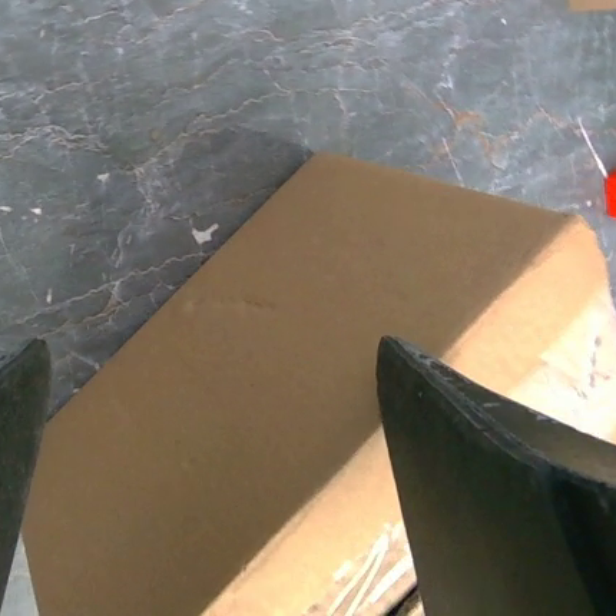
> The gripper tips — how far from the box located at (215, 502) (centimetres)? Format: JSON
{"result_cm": 4.5}
